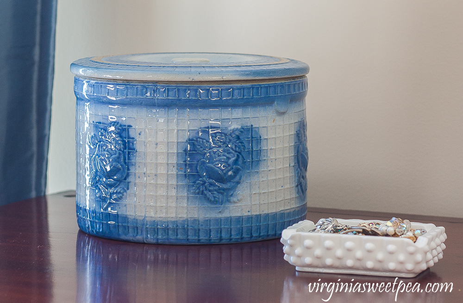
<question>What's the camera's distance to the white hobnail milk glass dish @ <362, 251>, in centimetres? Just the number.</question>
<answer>65.6</answer>
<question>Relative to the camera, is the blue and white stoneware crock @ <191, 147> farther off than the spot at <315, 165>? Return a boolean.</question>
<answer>false</answer>
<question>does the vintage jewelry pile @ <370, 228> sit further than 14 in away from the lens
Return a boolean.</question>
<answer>true</answer>
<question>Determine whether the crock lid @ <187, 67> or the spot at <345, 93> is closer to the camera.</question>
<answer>crock lid @ <187, 67></answer>
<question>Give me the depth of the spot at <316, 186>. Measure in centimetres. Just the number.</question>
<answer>93.8</answer>
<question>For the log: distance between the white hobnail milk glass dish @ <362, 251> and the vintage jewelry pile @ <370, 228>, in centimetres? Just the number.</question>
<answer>2.3</answer>
